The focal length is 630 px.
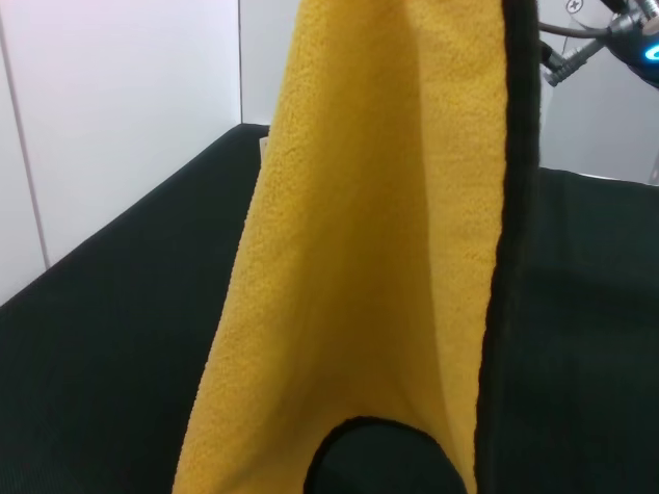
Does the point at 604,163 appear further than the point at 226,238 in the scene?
Yes

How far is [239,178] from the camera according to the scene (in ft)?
2.29

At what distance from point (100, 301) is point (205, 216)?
0.16 metres

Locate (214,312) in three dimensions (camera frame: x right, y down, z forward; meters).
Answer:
(-0.087, 0.050, 0.480)

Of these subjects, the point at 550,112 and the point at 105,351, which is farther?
the point at 550,112

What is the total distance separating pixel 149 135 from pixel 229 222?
13.0 cm

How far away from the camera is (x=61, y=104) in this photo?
1.681 ft

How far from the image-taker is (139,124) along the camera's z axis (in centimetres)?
62.3

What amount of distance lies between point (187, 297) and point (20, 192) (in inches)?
5.93

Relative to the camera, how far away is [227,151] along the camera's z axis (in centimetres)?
75.8

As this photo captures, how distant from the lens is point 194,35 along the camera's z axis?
27.06 inches

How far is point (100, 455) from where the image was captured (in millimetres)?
360

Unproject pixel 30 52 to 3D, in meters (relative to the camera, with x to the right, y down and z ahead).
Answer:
(-0.220, -0.143, 0.469)

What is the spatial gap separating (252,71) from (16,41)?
0.38 metres

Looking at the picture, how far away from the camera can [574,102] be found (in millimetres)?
799

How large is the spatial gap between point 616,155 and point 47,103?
671 millimetres

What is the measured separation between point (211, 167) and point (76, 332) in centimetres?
30.5

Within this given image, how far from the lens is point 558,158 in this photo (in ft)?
2.75

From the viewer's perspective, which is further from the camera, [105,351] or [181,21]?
[181,21]

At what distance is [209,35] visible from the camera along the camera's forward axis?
717mm

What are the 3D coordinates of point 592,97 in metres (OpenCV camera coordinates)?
(0.324, -0.185, 0.792)
